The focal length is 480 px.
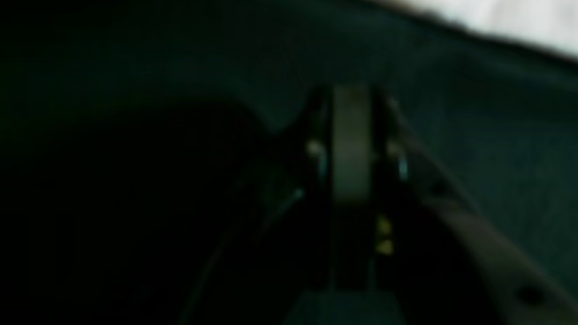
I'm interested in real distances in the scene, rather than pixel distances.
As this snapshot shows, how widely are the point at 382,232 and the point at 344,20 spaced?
0.07m

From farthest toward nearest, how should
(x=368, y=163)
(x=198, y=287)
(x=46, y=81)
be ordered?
(x=46, y=81)
(x=368, y=163)
(x=198, y=287)

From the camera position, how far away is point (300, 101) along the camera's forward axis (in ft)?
0.46

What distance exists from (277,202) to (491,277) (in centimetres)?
3.8

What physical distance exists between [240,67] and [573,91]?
0.342 ft

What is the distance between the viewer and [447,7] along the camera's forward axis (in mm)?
141

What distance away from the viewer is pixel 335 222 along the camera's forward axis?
103 millimetres

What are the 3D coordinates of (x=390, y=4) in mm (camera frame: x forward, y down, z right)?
(144, -49, 31)

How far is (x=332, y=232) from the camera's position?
0.339 ft

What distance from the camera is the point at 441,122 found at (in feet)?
0.46

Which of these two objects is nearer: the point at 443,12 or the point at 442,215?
the point at 442,215

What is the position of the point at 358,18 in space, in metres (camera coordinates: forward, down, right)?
(0.144, -0.044, 0.021)

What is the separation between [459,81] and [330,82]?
4.0cm

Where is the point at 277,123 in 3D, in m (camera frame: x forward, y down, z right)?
(0.140, -0.011, -0.003)

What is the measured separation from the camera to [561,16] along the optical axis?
14.3cm

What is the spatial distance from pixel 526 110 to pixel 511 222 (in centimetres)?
3.5

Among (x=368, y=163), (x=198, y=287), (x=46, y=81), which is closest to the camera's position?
(x=198, y=287)

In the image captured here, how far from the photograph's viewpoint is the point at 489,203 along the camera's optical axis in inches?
5.47

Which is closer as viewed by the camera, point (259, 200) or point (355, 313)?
point (259, 200)

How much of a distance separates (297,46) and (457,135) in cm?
5.5

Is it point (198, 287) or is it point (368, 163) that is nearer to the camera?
point (198, 287)

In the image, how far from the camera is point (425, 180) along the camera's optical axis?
8.8 cm

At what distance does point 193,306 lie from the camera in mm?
67
